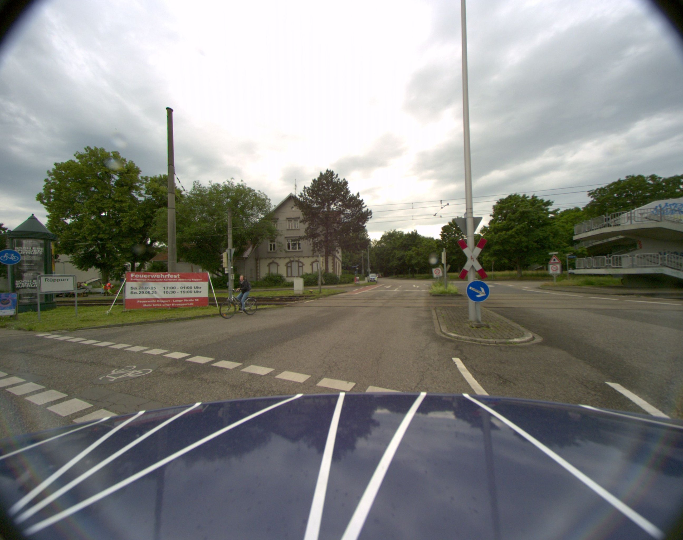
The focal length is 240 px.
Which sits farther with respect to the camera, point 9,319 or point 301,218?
point 301,218

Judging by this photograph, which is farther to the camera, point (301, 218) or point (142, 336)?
point (301, 218)

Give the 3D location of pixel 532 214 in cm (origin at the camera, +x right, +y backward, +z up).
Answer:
(2614, -3311, 800)

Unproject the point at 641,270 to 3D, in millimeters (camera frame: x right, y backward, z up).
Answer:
(18963, -15210, 124)

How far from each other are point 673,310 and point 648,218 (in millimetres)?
11122

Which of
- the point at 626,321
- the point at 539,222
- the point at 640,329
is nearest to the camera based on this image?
the point at 640,329

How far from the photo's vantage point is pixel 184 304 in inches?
476

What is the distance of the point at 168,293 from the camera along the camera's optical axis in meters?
11.8

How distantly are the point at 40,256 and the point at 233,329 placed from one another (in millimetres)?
14130

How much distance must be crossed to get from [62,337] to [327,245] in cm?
2631

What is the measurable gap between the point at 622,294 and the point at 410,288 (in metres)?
14.2

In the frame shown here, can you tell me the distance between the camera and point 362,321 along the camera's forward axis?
8.59 m

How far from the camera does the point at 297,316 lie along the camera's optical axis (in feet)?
34.0

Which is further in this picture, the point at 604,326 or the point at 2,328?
the point at 2,328

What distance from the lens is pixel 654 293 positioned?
13759mm

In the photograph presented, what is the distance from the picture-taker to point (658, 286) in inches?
664

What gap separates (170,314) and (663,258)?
3117 centimetres

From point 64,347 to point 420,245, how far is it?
6883cm

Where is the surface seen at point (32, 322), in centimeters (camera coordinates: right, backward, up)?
(-1206, -933, -195)

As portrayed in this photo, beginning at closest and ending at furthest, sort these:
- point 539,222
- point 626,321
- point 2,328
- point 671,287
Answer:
1. point 626,321
2. point 2,328
3. point 671,287
4. point 539,222

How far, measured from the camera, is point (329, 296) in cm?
1932

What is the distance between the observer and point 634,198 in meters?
34.5

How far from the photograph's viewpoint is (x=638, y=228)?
15309 mm
